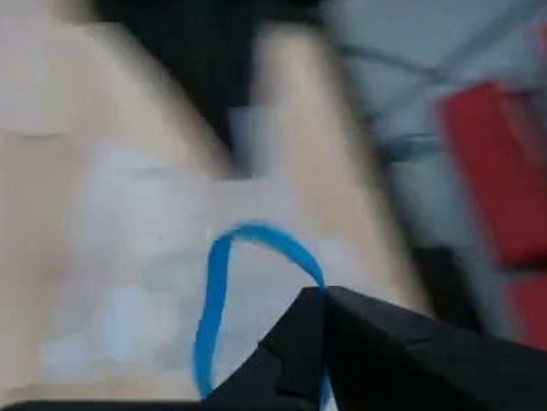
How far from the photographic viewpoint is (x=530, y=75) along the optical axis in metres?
1.294

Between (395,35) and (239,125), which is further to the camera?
(395,35)

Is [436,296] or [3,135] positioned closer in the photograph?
[3,135]

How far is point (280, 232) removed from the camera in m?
0.381

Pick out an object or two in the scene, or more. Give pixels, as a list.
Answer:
- thin bright blue rubber band [221, 301]

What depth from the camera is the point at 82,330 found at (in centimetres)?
26.3

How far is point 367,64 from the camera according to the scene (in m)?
2.019

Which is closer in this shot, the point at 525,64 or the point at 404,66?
the point at 525,64

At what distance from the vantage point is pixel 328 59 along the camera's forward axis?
53.2 cm

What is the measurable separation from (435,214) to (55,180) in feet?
5.613

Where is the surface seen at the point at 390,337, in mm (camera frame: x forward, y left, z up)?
(73, -19, -21)

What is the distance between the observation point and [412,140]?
1.851 metres

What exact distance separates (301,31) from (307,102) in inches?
3.98

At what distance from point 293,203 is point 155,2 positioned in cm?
26.7

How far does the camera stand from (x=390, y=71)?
2.107 m

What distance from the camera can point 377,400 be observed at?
67mm

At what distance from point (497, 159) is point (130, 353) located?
1.233 m

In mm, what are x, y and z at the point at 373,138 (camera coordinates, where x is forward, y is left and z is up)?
(508, -110, 73)
